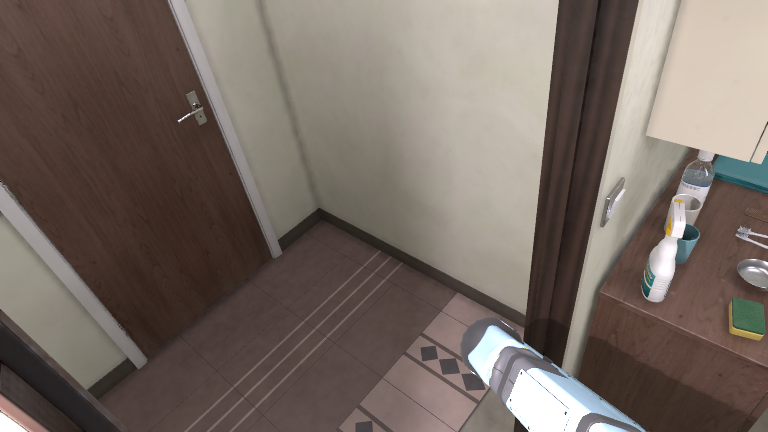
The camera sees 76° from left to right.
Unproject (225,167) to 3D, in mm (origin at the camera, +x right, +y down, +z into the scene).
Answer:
(-753, -230, 2320)

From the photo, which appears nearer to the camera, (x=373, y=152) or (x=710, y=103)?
(x=710, y=103)

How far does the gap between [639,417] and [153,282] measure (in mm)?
2029

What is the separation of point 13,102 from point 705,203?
224.0 cm

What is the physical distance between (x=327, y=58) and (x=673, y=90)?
1.405m

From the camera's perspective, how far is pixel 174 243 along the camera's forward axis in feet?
7.416

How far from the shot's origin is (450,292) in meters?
2.449

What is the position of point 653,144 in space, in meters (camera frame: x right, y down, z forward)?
(0.673, -0.178, 1.219)

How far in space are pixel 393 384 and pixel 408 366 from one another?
0.107 metres

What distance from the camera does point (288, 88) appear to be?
2.396 metres

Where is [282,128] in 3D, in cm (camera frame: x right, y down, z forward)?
(-52.0, -44.8, 250.2)

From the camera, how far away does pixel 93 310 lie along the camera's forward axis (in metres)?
2.061

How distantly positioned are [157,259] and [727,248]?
2174 mm

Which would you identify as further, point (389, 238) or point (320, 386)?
point (389, 238)

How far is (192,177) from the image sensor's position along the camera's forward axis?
2205 millimetres

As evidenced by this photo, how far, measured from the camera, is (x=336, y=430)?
200.0 centimetres

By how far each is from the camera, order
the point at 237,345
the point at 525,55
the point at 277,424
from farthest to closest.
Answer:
the point at 237,345
the point at 277,424
the point at 525,55

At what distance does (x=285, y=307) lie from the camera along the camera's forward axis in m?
2.514

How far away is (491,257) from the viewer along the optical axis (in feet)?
6.920

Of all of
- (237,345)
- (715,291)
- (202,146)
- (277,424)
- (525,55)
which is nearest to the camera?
(715,291)

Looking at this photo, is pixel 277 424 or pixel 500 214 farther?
pixel 277 424

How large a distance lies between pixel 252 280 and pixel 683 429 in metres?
2.050

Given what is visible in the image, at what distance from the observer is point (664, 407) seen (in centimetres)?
144.9
